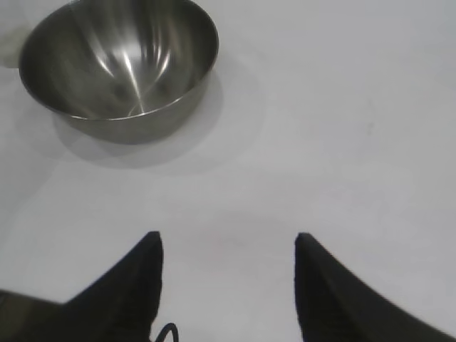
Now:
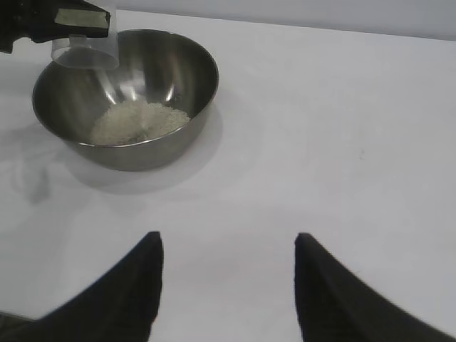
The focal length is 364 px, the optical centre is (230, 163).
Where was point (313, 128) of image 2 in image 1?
[319, 98]
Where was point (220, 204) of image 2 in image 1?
[221, 179]
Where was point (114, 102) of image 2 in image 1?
[107, 70]
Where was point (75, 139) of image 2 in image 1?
[67, 111]
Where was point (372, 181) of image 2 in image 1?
[380, 154]
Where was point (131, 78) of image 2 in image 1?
[124, 43]
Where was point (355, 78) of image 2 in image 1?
[364, 43]
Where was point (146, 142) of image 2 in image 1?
[142, 115]
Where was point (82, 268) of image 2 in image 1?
[79, 246]
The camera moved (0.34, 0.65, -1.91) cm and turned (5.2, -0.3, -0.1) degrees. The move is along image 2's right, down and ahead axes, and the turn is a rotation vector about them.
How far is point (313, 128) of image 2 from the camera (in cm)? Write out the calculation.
In image 1: (319, 98)
Lens distortion: small
Without the rotation = (319, 98) rotated by (-5.2, 0.3, 0.1) degrees = (320, 132)
Shift in x = 320 - 313 = 7 px, too small to triangulate
Depth by eye ≈ 47.2 cm
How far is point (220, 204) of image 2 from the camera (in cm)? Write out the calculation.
In image 1: (221, 179)
Lens distortion: small
Without the rotation = (221, 179) rotated by (-5.2, 0.3, 0.1) degrees = (223, 212)
Shift in y = 212 - 204 = 8 px, too small to triangulate
Depth by eye ≈ 39.5 cm
